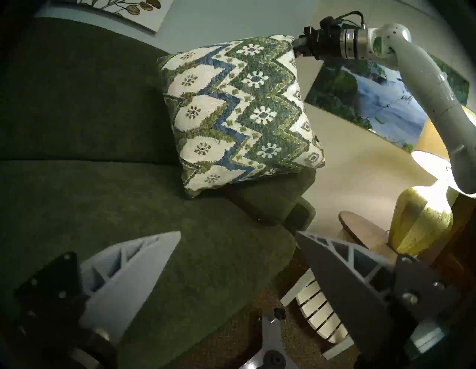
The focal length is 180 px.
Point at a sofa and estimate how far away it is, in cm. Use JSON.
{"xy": [77, 206], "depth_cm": 33.3}
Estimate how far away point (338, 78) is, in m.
1.341
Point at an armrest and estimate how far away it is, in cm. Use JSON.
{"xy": [268, 204], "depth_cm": 55.9}
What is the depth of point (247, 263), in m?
0.446
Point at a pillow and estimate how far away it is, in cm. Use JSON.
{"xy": [240, 110], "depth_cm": 43.4}
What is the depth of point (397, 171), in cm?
113.8
